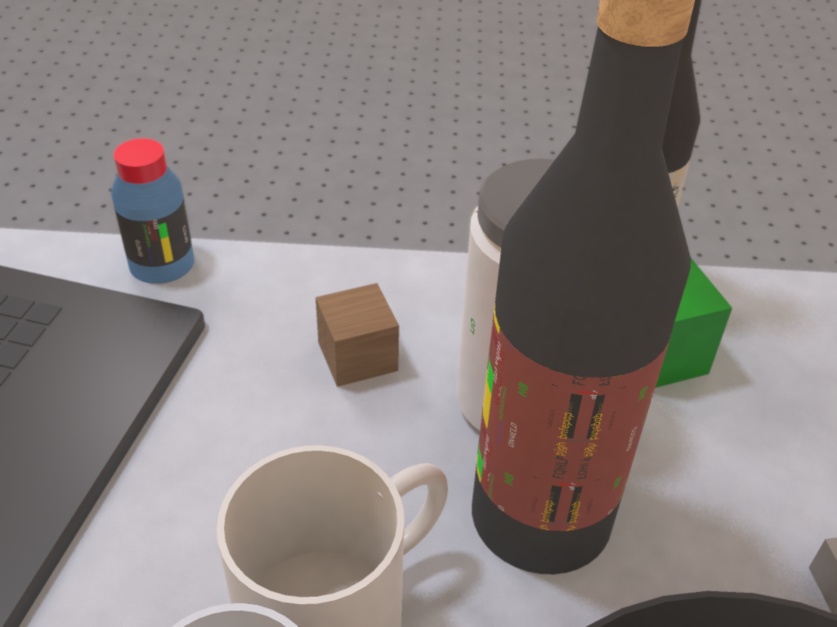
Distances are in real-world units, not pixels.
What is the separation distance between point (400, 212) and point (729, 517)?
143.2 cm

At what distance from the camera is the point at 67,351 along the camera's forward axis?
0.578m

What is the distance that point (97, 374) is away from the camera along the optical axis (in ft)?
1.854

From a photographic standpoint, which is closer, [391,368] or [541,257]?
[541,257]

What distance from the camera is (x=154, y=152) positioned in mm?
594

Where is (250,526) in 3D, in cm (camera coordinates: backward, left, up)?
(-44.6, 7.8, -9.9)

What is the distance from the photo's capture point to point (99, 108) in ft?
7.019

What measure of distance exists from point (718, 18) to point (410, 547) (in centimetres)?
238.0

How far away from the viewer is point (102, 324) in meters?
0.595

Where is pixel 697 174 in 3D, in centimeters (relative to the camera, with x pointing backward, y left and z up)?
(-202.6, -58.8, 29.3)

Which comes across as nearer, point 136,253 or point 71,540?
point 71,540

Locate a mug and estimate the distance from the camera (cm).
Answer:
[324,535], 48.3 cm

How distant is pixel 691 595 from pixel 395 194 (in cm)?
156.3

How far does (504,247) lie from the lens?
1.267 ft

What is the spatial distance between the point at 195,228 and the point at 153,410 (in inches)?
52.71

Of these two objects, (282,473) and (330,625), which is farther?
(282,473)

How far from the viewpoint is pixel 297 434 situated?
1.812 ft

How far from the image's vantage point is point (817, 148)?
2109 mm
